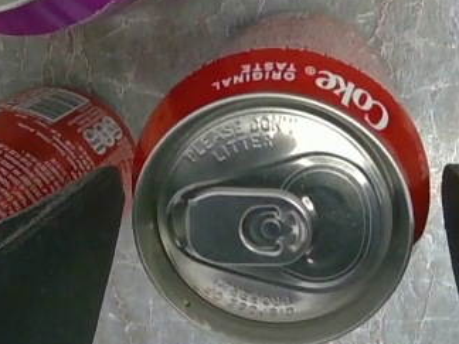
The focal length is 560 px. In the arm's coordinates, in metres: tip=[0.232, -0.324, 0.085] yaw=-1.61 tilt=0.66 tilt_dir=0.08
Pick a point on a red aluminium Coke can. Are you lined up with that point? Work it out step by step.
Red aluminium Coke can: at (279, 224)
Going straight down, the gripper lands at: (278, 174)
Offset right in the picture ≈ 0.005 m
Offset up in the picture ≈ 0.007 m, after correcting for the viewing angle (in raw pixels, the point is below the landing spot)
Picture right, in the arm's axes = (cos(yaw), sin(yaw)) = (cos(-1.61), sin(-1.61)) = (-0.039, -0.999)
Picture up, in the arm's axes = (-sin(yaw), cos(yaw)) = (0.999, -0.039)
Move = offset right × picture right + offset up × picture up = 0.005 × (-0.039, -0.999) + 0.007 × (0.999, -0.039) = (0.007, -0.005) m
Target = tip + move = (0.232, -0.324) + (0.007, -0.005) = (0.239, -0.329) m
Distance to move = √(0.007² + (-0.005)²) = 0.009 m
Lined up (within 0.02 m)? 0.009 < 0.02, so yes
